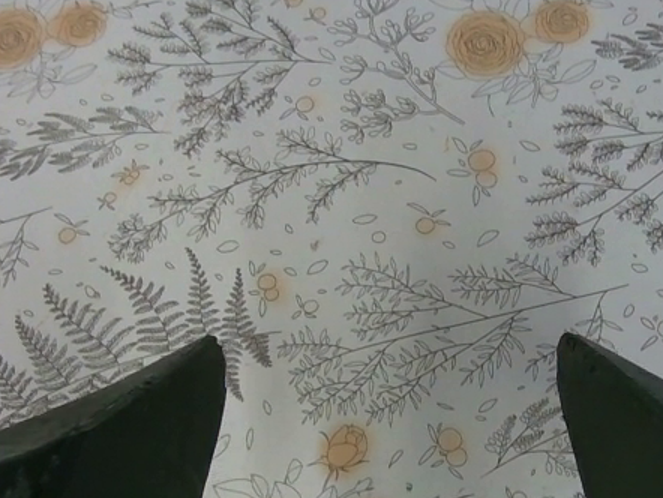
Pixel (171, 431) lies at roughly 0.116 m from the camera.
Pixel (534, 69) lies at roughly 0.289 m from the camera.
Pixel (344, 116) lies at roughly 0.299 m from the camera.
